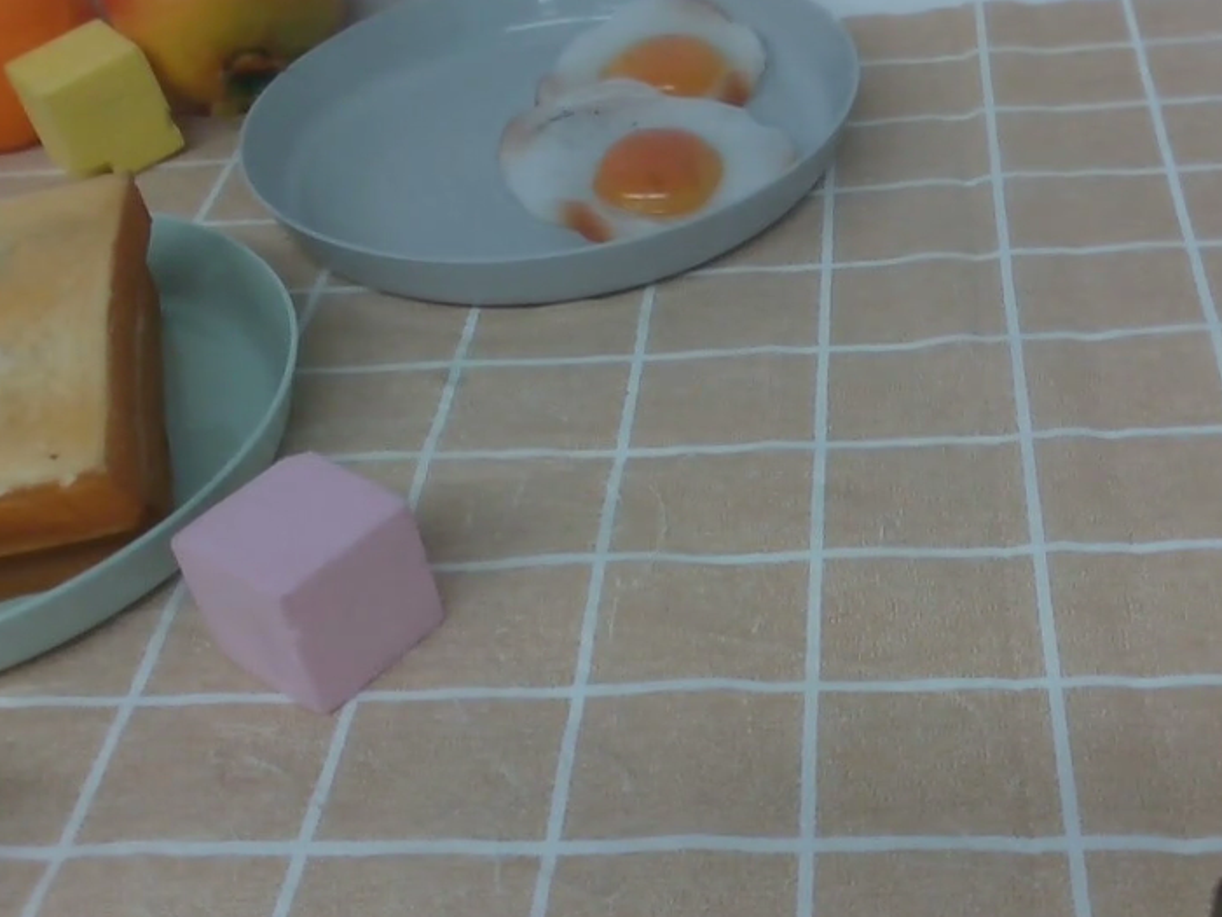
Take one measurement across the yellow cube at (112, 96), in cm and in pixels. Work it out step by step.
Physical size ≈ 4.0 cm
Edges: (39, 134), (154, 76)
Apparent size = √((154 - 39)² + (134 - 76)²) = 129 px
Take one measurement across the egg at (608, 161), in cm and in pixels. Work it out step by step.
Physical size ≈ 7.6 cm
Edges: (514, 192), (750, 117)
Apparent size = √((750 - 514)² + (192 - 117)²) = 248 px
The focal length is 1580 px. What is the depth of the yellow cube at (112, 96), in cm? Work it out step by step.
Distance from the camera = focal length × physical size / apparent size = 1580 × 4.0 / 129 = 49.0 cm
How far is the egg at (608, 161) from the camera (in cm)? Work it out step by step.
Distance from the camera = focal length × physical size / apparent size = 1580 × 7.6 / 248 = 48.4 cm
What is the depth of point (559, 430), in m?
0.39
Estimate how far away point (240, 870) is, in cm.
30.3
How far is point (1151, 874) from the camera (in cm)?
27.9
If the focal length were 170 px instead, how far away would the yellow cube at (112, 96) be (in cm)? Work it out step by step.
Distance from the camera = focal length × physical size / apparent size = 170 × 4.0 / 129 = 5.3 cm
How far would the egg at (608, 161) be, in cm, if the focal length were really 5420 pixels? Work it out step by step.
Distance from the camera = focal length × physical size / apparent size = 5420 × 7.6 / 248 = 166.1 cm
